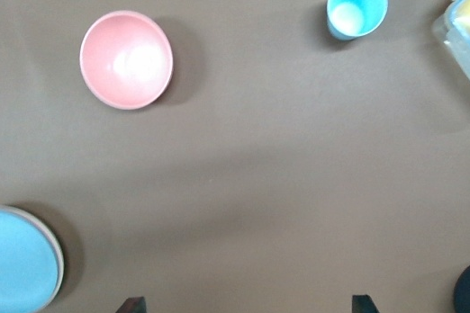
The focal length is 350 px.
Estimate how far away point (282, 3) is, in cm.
52.8
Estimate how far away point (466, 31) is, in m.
0.481
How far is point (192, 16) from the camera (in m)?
0.536
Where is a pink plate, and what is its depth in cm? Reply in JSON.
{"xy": [126, 62], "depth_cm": 54.0}
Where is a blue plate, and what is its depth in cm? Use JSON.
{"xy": [22, 253], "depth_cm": 59.0}
